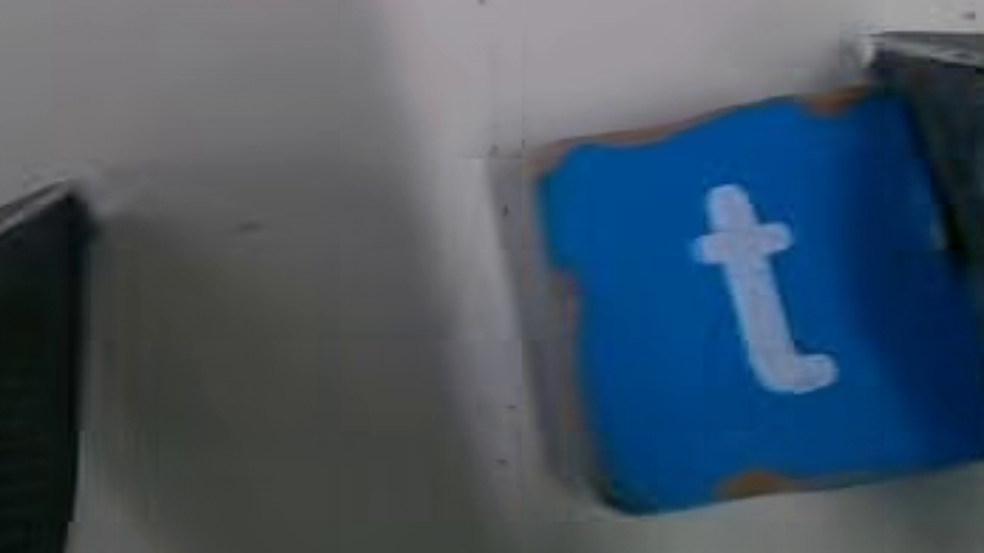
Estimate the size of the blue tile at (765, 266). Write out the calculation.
Real span ≈ 3.0 cm
Endpoints: (732, 112), (813, 484)
Span in pixels = √((813 − 732)² + (484 − 112)²) = 381 px
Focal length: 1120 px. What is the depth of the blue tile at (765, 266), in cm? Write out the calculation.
Depth = focal length × real span / span in pixels = 1120 × 3.0 / 381 = 8.8 cm
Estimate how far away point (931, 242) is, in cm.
9.0
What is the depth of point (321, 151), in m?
0.11
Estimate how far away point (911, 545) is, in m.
0.09
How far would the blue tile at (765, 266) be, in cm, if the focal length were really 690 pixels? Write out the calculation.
Depth = focal length × real span / span in pixels = 690 × 3.0 / 381 = 5.4 cm
